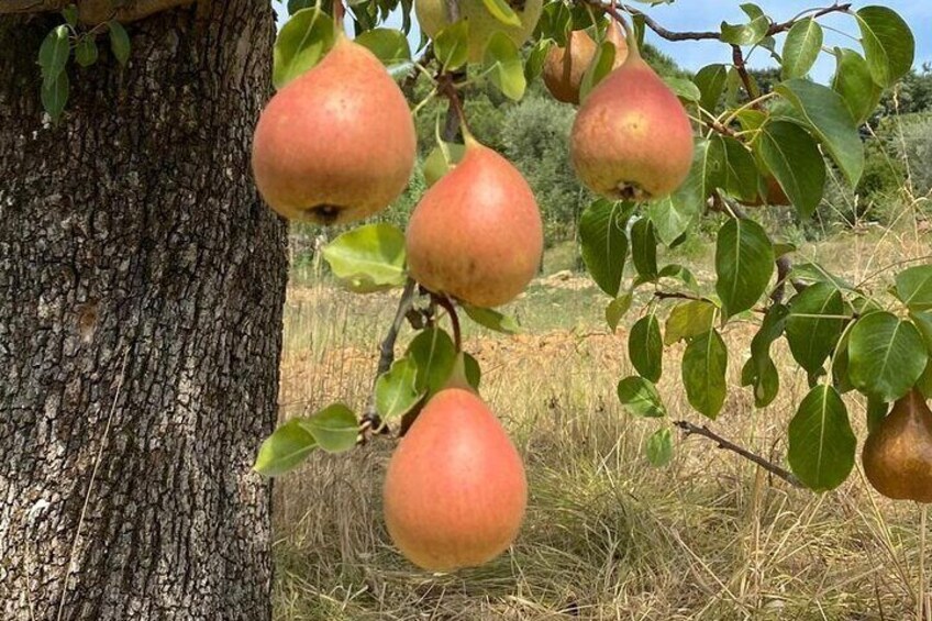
Q: Which would be longer on a tape measure, the pear stem near (452, 320) or the red blushed pear near (455, 484)?
A: The red blushed pear, in real size.
Q: 3.5 cm wide hole, the ripe pear near (334, 140) pass or not
(yes/no)
A: no
Q: I'm wondering whether the red blushed pear near (455, 484) is less wide than 3 cm. (yes/no)
A: no
Q: How wide is the pear stem near (452, 320), so I know how far to open the claw (centimeters)?
A: 0.4 cm, roughly.
